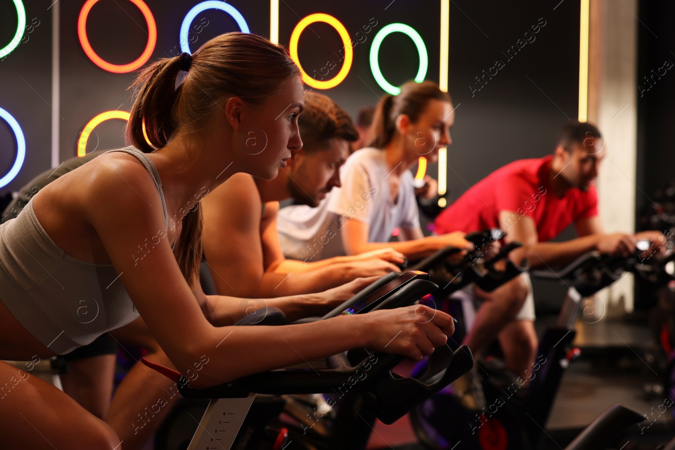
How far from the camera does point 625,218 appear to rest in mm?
5734

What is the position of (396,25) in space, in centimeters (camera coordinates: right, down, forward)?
(41, -139, 391)

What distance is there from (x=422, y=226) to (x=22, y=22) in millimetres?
3363

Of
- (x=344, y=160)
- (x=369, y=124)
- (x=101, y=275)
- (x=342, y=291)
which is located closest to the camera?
(x=101, y=275)

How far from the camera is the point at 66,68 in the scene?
301cm

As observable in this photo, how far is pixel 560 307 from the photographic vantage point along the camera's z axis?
5316 mm

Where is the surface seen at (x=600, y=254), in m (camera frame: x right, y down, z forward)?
(1.25, 0.14, 2.68)

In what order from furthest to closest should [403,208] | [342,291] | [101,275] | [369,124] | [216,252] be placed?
[369,124]
[403,208]
[216,252]
[342,291]
[101,275]

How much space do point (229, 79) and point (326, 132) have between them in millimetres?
929

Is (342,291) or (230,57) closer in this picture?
(230,57)

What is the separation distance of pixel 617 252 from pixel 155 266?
7.89 feet

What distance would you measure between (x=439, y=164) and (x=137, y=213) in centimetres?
410

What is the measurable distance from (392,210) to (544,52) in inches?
130

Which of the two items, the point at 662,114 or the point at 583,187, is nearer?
the point at 583,187

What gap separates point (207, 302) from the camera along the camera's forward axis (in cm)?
138

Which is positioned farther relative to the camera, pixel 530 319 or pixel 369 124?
pixel 369 124

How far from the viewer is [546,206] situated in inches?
128

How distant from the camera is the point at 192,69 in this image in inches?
47.3

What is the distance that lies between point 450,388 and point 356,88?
8.05ft

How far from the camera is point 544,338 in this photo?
108 inches

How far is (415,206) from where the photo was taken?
9.85 feet

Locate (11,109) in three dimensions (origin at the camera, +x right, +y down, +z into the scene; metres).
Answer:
(-1.62, -0.58, 2.80)

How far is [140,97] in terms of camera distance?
4.05 ft
